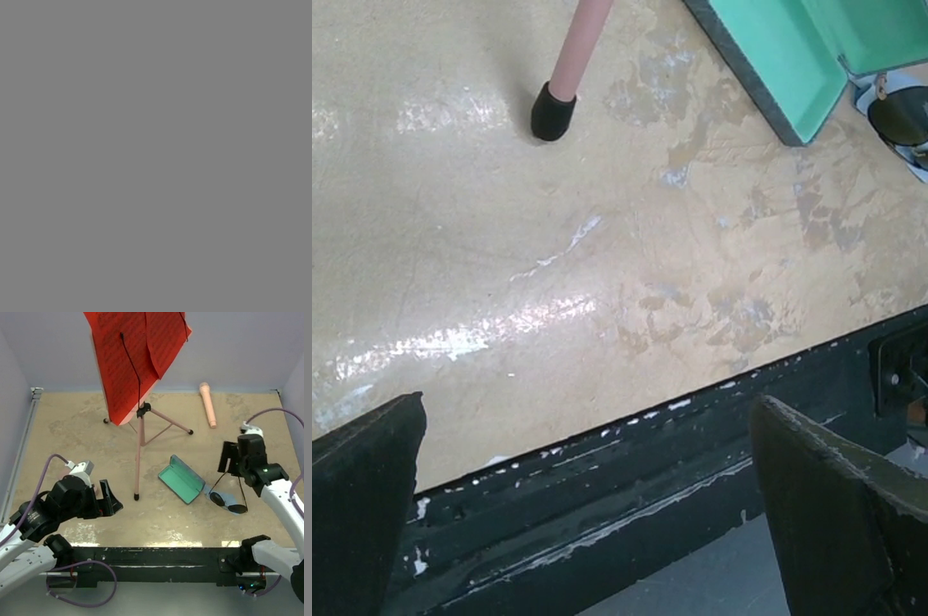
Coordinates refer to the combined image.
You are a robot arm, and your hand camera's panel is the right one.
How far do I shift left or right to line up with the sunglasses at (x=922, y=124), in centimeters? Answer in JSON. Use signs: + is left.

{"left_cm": -23.6}

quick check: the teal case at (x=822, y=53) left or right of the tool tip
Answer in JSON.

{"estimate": "right"}

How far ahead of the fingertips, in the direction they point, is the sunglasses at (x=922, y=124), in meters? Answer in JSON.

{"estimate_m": 0.292}

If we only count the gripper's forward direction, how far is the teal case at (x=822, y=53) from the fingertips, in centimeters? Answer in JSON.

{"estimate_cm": 30.2}

